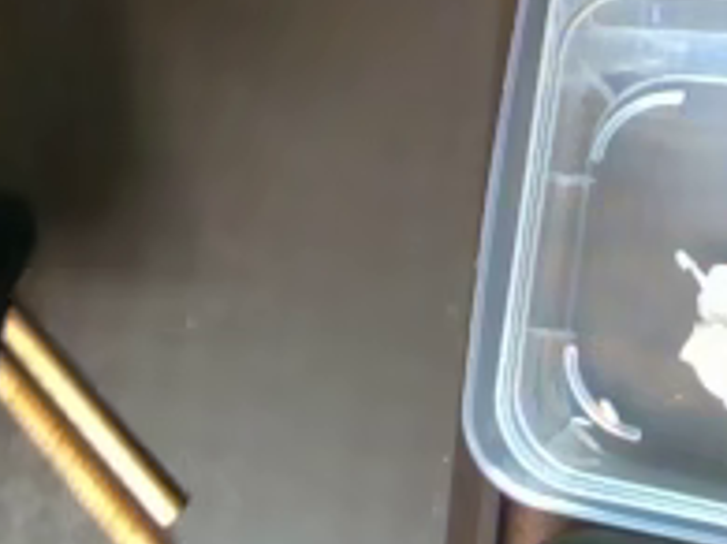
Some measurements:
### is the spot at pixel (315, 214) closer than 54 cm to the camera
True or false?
True

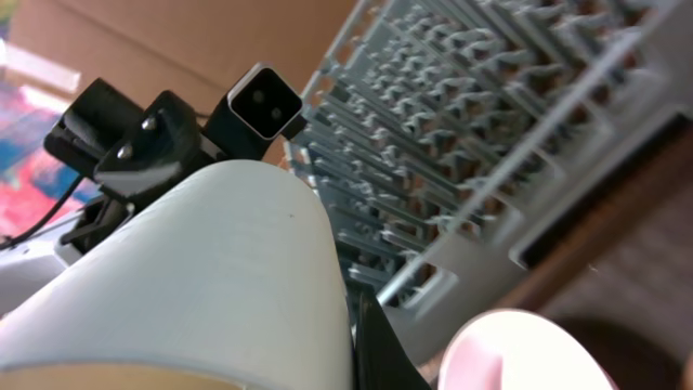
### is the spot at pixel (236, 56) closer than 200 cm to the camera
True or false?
True

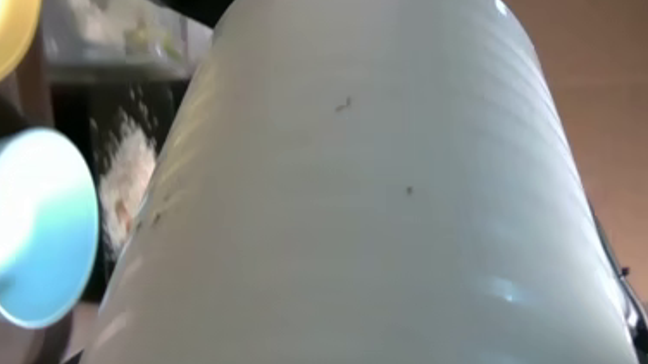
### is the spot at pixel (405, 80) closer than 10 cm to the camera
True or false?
True

